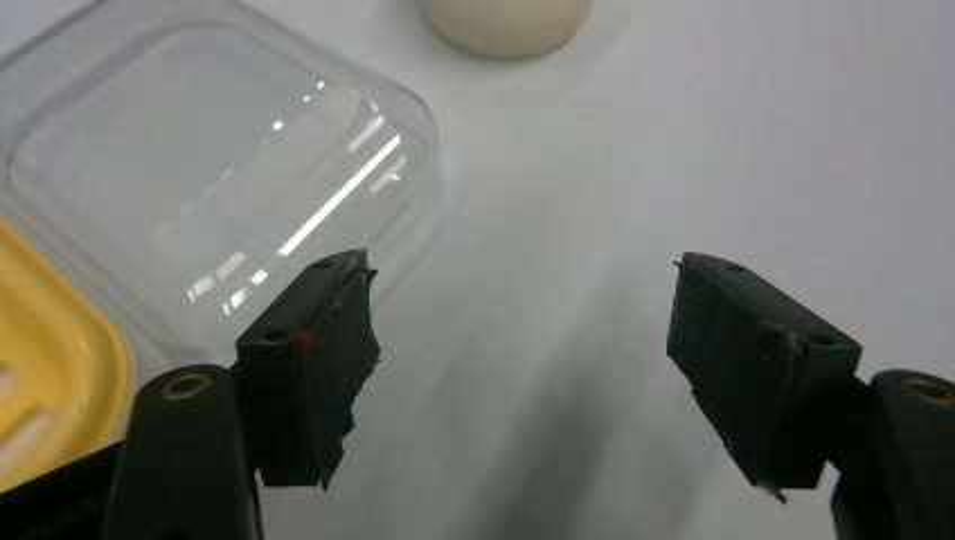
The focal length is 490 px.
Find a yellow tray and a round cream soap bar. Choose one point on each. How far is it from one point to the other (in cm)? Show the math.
Yellow tray: at (64, 433), depth ~ 9.2 cm
Round cream soap bar: at (498, 28), depth ~ 15.9 cm
Difference across the image ~ 14.0 cm
Depth difference = 15.9 - 9.2 = 6.7 cm
Distance = sqrt(difference across the image**2 + depth difference**2) = sqrt(14.0**2 + 6.7**2) = 15.5 cm
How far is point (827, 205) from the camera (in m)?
0.151
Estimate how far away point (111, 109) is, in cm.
17.3
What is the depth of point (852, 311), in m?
0.137
